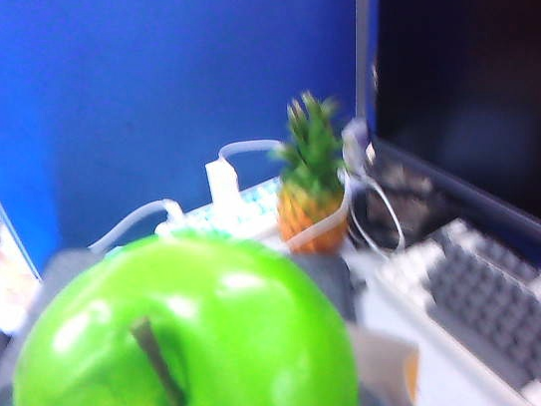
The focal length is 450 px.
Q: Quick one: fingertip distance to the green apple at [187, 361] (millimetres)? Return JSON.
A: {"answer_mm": 18}
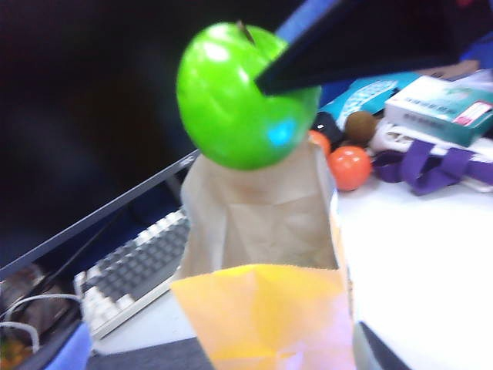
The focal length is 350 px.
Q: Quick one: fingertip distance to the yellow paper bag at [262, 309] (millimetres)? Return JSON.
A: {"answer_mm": 114}
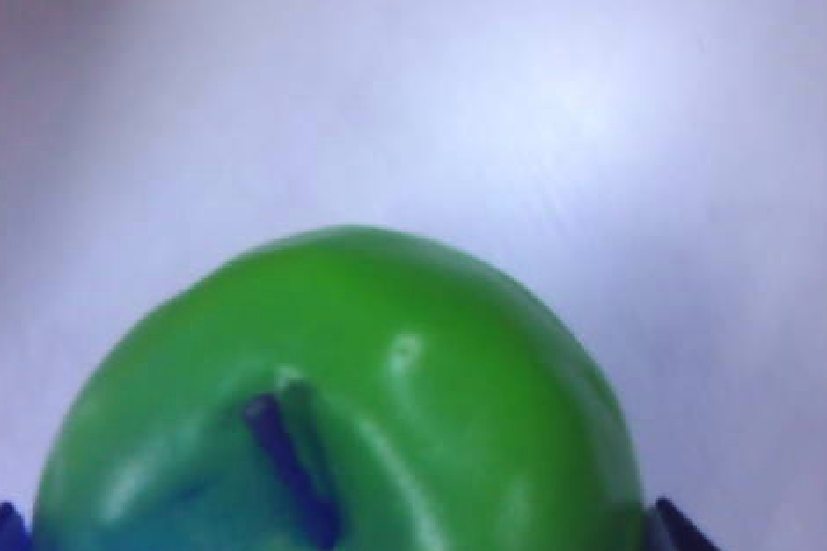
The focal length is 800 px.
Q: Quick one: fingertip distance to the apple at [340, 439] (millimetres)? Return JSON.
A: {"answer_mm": 19}
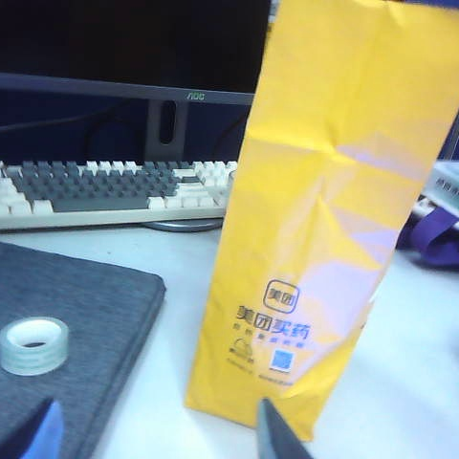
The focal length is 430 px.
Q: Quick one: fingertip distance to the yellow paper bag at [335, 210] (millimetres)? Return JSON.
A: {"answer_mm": 171}
